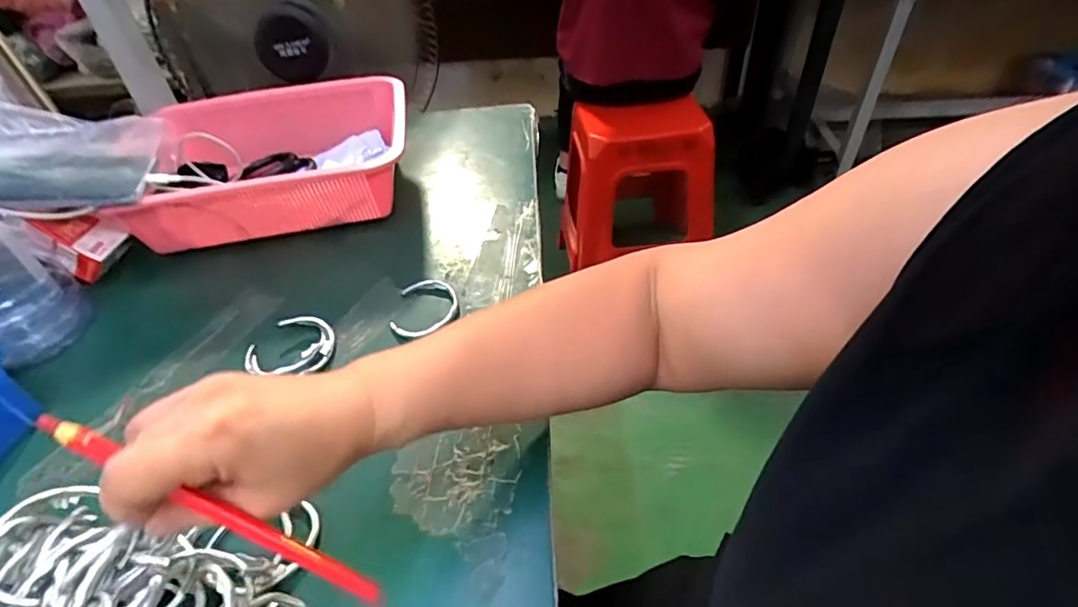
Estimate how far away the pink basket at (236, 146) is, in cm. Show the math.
Edges: (100, 211), (397, 163)
Actual size parallel to the image plane ≈ 32.4 cm
Size in the image = √((397 - 100)² + (211 - 163)²) = 301 px
Focal length ≈ 560 px
Depth = focal length × actual size / size in the image = 560 × 32.4 / 301 = 60.3 cm
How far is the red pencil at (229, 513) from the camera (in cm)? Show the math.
Edges: (39, 418), (382, 594)
Actual size parallel to the image plane ≈ 17.7 cm
Size in the image = √((382 - 39)² + (594 - 418)²) = 386 px
Depth = focal length × actual size / size in the image = 560 × 17.7 / 386 = 25.7 cm
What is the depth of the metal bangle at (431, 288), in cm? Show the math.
Edges: (388, 326), (456, 292)
Actual size parallel to the image plane ≈ 6.6 cm
Size in the image = √((456 - 388)² + (326 - 292)²) = 76 px
Depth = focal length × actual size / size in the image = 560 × 6.6 / 76 = 48.6 cm
